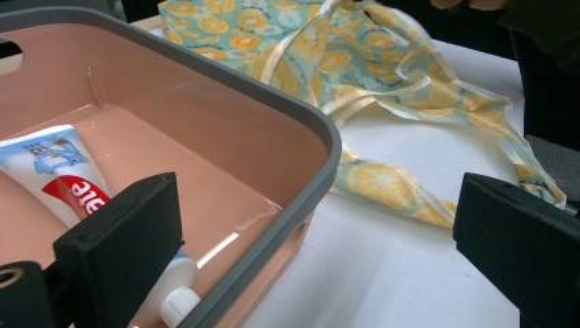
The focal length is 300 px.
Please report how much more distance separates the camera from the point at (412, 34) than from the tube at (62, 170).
0.159 m.
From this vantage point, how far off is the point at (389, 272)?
0.190 m.
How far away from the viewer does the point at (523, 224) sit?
0.066 m.
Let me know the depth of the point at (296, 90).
0.275 m.
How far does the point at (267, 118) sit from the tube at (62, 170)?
0.124 m.
